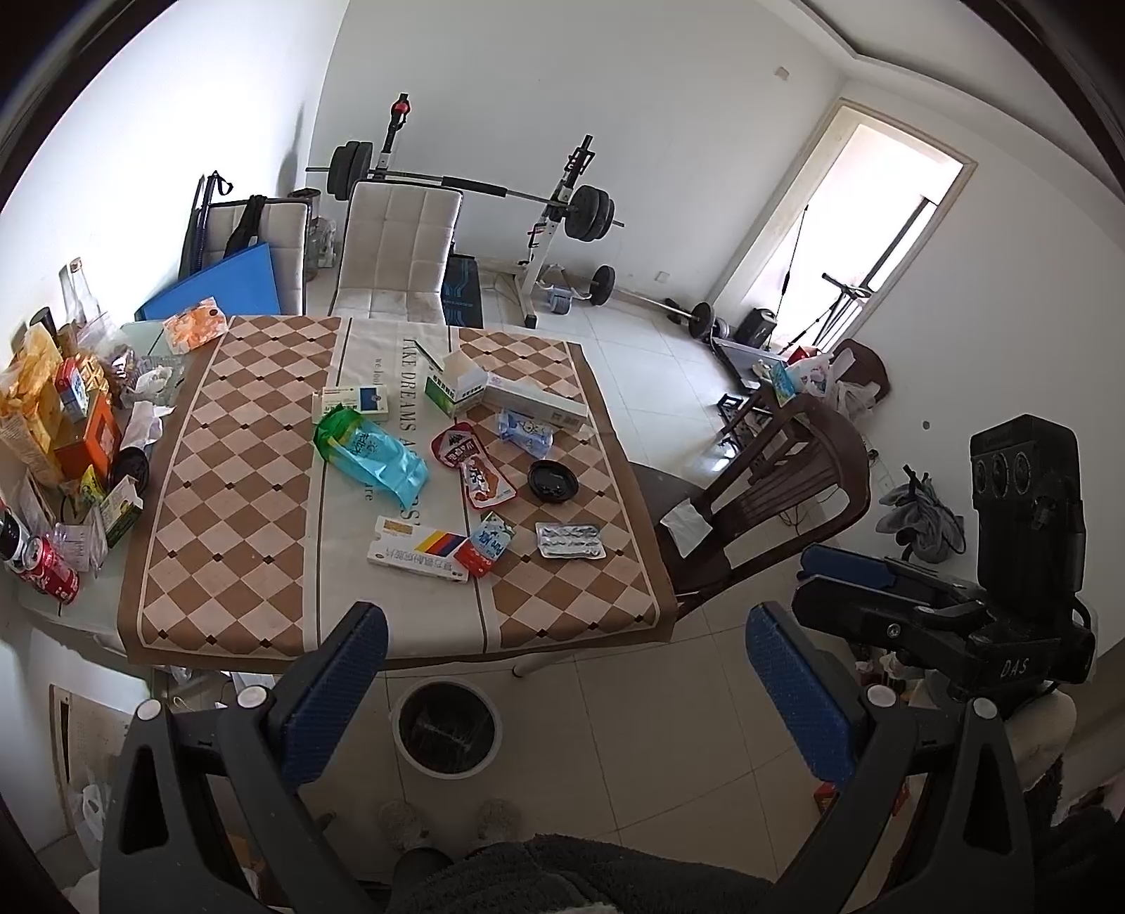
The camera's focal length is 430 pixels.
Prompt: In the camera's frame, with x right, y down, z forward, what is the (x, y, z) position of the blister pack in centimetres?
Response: [0.8, 10.4, 66.3]

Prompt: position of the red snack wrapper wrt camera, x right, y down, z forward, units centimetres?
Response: [-14.6, -2.2, 68.7]

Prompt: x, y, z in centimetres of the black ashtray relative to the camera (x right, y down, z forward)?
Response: [-2.1, 1.2, 71.4]

